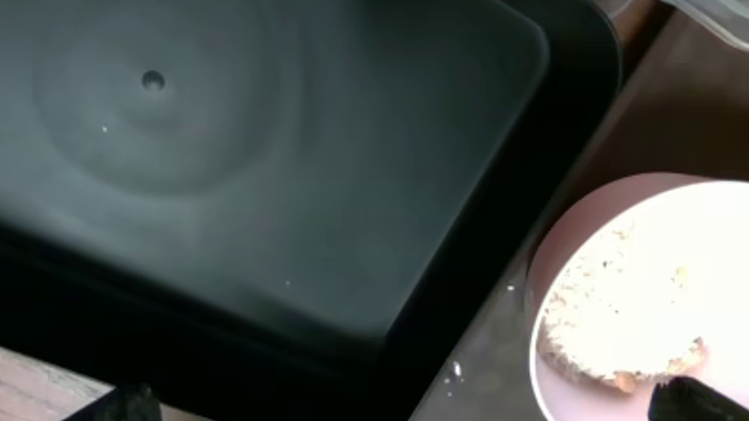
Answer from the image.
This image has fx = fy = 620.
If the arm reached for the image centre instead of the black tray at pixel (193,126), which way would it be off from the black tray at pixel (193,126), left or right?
Right
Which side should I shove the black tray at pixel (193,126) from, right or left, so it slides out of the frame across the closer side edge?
Right
